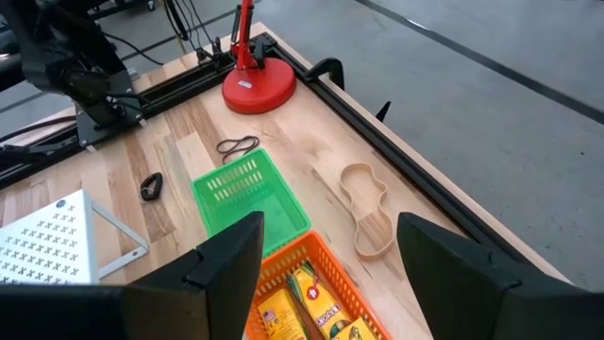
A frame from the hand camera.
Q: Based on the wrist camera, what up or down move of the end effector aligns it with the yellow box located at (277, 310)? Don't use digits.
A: twenty-one centimetres down
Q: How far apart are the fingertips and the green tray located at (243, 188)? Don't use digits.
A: thirty-seven centimetres
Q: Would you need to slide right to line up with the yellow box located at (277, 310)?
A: no
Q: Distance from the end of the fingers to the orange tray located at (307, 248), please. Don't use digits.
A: twenty-six centimetres
